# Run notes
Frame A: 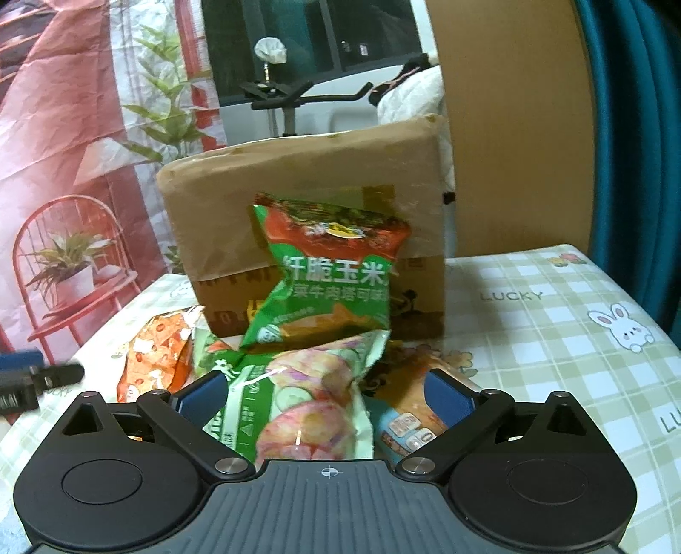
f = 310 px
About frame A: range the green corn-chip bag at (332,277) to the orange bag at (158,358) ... 18.2 cm.
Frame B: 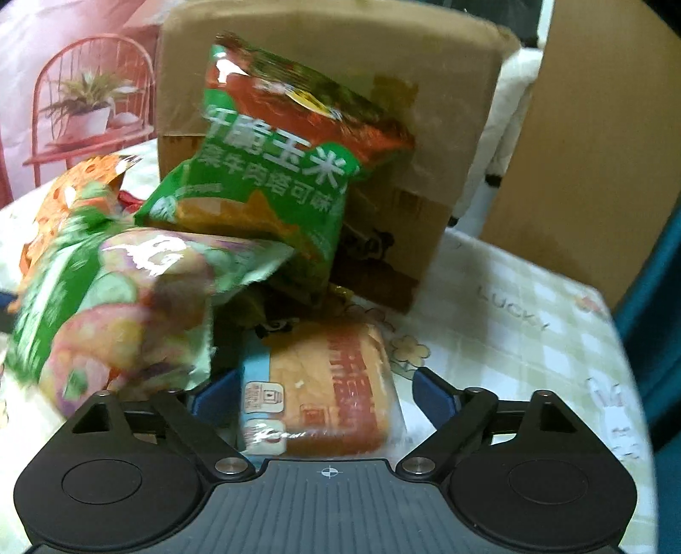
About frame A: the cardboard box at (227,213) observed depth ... 30.6 cm.
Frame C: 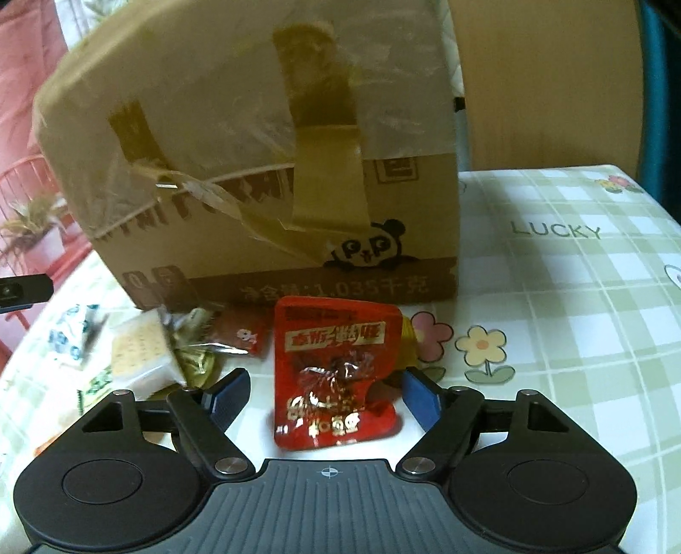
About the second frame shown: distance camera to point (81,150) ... 69.8 cm.
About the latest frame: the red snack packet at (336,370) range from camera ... 15.6 cm.
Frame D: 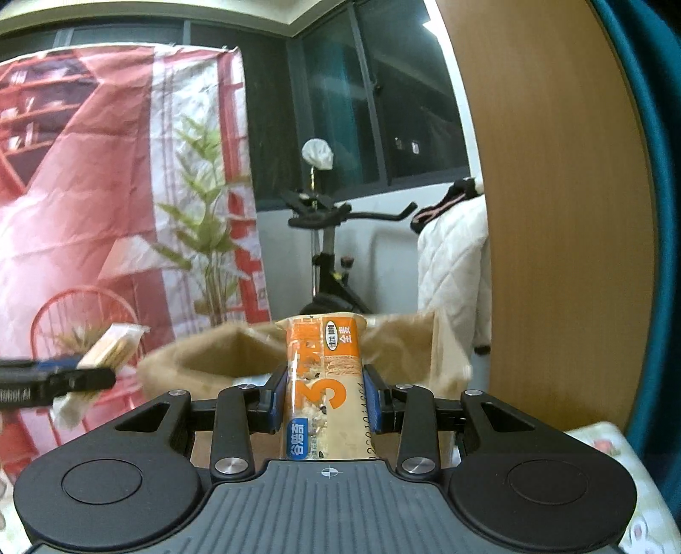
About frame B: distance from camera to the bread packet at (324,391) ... 14.4 cm.
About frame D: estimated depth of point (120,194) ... 82.1 cm.
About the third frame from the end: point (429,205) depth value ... 19.8 cm.
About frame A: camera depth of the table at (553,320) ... 31.2 cm.
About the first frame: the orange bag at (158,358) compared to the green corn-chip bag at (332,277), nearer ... The green corn-chip bag.
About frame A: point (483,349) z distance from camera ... 30.8 cm.
